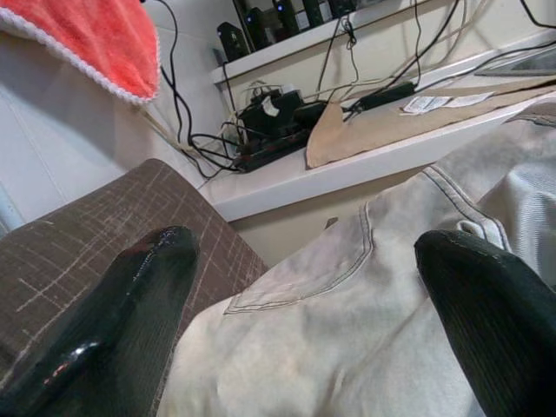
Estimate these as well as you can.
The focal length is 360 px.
Prompt: Estimate the distance from the camera to the cream cloth at pixel (x=348, y=347). I need it in cm. A rough figure will do.
Response: 22 cm from the camera.

Prompt: Is pixel (x=162, y=314) set back farther from the camera than pixel (x=35, y=139)? (yes/no)
Response: no

Prompt: How big is the depth gap between pixel (x=336, y=55) and pixel (x=134, y=92)? I need it in cm. A rough figure will do.
Response: 51 cm more distance.

Prompt: Say which is more distant from the camera: pixel (x=398, y=228) or pixel (x=438, y=80).
Response: It's pixel (x=438, y=80).

Prompt: how far away is pixel (x=354, y=243) from the camera in this shot
I need it in cm. A rough figure will do.
Response: Close to 30 cm.

